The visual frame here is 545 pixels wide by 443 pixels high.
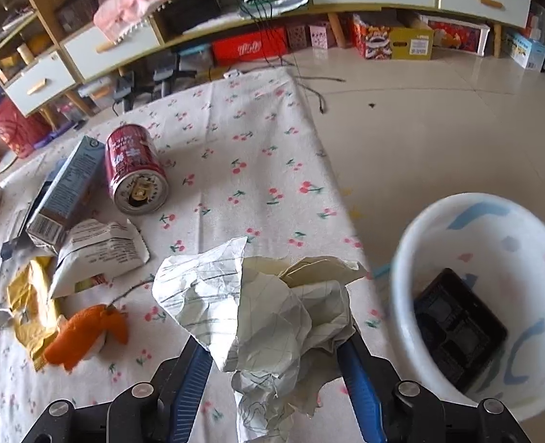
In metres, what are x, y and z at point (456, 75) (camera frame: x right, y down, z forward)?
(0.647, -0.548, 0.836)

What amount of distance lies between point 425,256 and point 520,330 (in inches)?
5.84

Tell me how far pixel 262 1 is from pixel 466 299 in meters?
1.020

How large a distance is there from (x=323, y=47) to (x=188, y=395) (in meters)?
1.225

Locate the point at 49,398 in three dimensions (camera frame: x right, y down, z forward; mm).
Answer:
(-192, 141, 166)

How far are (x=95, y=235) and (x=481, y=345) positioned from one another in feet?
1.350

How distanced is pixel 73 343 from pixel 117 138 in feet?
0.596

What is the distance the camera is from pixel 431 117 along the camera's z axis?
2.347ft

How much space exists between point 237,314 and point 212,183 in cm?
18.4

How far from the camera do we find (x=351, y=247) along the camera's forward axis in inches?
7.90

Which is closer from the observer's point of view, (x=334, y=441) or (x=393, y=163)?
(x=334, y=441)

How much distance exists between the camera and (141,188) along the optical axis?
22.9cm

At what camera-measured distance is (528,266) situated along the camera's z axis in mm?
210

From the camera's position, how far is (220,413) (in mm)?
148

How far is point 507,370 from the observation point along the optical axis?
0.688ft

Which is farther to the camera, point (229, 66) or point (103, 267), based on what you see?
point (229, 66)

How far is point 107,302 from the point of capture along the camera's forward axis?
8.17 inches

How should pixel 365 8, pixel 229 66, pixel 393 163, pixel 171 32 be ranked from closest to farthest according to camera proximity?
pixel 393 163 < pixel 365 8 < pixel 171 32 < pixel 229 66

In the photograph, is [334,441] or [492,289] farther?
[492,289]

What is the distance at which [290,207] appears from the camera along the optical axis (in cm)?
22.7

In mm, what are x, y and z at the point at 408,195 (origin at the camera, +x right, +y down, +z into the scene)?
(286, -61, 586)

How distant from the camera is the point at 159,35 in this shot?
872mm

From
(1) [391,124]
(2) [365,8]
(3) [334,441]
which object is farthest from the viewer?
(2) [365,8]
